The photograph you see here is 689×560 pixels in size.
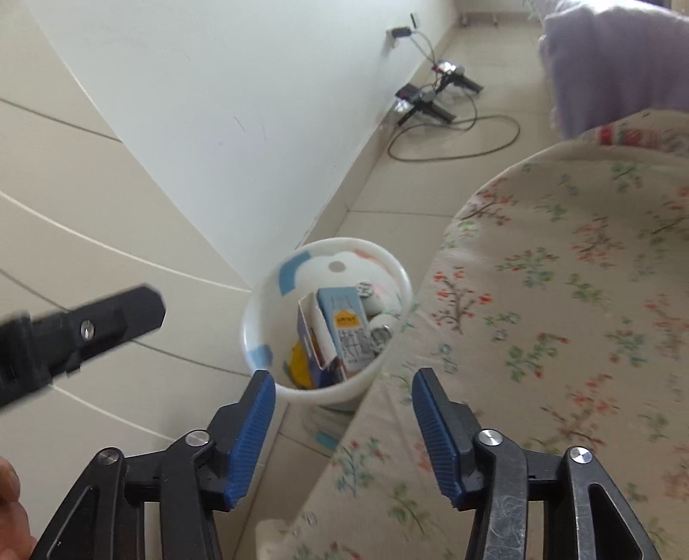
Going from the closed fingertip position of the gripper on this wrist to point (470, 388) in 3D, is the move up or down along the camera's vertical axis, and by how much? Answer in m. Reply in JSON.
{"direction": "down", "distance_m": 0.037}

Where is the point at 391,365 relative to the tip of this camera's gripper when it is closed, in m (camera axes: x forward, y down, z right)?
(0.109, 0.024, 0.035)

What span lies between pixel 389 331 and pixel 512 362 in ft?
0.387

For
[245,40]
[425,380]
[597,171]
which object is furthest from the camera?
[245,40]

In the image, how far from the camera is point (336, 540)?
17.0cm

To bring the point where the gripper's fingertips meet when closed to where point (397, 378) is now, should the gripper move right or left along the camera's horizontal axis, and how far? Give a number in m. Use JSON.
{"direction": "right", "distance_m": 0.039}

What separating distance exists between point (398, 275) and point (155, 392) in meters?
0.340

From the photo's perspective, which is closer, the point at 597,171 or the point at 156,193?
the point at 597,171

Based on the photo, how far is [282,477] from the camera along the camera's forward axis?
1.701 ft

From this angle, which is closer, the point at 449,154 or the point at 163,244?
the point at 163,244

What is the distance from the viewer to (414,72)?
47.58 inches

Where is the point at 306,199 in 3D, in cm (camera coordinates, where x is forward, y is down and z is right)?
(73.6, -22.1, -9.8)

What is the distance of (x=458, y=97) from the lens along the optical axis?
3.644 feet

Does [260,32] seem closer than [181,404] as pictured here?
No

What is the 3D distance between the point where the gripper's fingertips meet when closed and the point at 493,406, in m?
0.131

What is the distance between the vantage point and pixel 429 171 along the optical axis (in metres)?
0.875

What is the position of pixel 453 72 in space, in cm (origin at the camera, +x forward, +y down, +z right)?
(103.5, -94.5, 46.9)

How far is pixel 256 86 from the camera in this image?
527 millimetres

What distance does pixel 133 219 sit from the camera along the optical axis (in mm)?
296

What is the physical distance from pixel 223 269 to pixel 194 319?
91 millimetres

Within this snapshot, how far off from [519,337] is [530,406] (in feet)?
0.183

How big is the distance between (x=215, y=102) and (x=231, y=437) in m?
0.589

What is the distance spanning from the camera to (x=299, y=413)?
0.587m

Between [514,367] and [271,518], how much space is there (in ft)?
1.795

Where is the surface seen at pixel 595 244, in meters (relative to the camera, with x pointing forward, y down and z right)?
(0.218, -0.042, 0.236)

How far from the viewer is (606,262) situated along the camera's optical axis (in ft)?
0.675

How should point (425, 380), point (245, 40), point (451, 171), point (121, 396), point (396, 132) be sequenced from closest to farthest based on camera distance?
point (425, 380) → point (121, 396) → point (245, 40) → point (451, 171) → point (396, 132)
